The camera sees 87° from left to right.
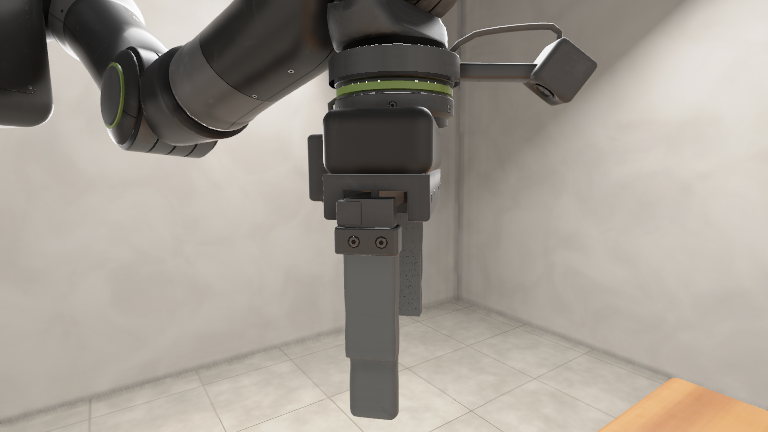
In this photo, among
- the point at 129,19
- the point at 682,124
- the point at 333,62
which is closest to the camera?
the point at 333,62

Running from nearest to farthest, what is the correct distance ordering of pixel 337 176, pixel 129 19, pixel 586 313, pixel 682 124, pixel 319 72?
pixel 337 176 < pixel 319 72 < pixel 129 19 < pixel 682 124 < pixel 586 313

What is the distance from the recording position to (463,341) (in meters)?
2.711

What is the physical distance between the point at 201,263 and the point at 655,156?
257.4cm

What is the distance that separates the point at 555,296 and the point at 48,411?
2926mm

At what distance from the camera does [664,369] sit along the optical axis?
2249 millimetres

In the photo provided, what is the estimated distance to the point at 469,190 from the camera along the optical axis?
10.923 ft

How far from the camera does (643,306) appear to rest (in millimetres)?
2311

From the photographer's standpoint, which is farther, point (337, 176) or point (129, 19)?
point (129, 19)

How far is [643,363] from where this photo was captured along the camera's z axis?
7.665 feet

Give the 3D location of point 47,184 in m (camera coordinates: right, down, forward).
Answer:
(-1.567, -0.147, 1.901)

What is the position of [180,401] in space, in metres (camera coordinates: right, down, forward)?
(-1.025, 0.934, 2.056)

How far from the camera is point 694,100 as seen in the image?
2037 mm

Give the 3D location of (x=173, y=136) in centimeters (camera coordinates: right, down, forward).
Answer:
(-18.1, -6.8, 35.1)

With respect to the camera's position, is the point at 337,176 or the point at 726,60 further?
the point at 726,60

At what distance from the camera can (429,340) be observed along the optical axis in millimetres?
2731

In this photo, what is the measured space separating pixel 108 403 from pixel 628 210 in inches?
116.44

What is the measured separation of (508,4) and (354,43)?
124.33 inches

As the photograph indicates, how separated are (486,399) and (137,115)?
82.84 inches

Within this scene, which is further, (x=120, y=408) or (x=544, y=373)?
(x=544, y=373)

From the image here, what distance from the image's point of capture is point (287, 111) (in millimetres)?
2520

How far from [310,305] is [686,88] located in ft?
8.108

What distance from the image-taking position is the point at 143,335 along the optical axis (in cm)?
219.2
